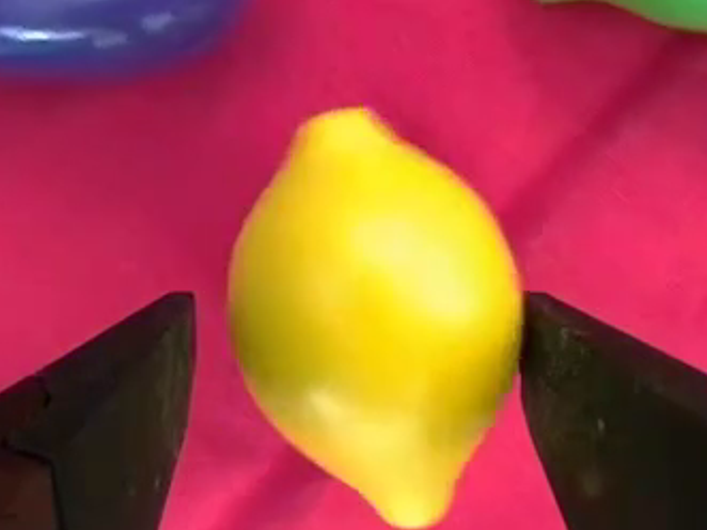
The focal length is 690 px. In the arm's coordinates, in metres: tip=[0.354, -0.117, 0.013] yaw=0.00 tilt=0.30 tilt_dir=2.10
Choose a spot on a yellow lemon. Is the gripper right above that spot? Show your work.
Yellow lemon: at (372, 272)
Where the gripper would land: (361, 325)
Offset right in the picture: about 0.003 m
Offset up in the picture: about 0.014 m
Picture right, in the arm's axes = (cos(yaw), sin(yaw)) = (cos(0.00), sin(0.00)) = (1.000, 0.000)
Picture up, in the arm's axes = (-sin(yaw), cos(yaw)) = (0.000, 1.000)
Move = offset right * picture right + offset up * picture up = 0.003 * (1.000, 0.000) + 0.014 * (0.000, 1.000) = (0.003, 0.014) m
Goal = tip + move = (0.354, -0.117) + (0.003, 0.014) = (0.357, -0.103) m
Length of the move = sqrt(0.003^2 + 0.014^2) = 0.014 m
Lined up (within 0.02 m)? 0.014 < 0.02, so yes
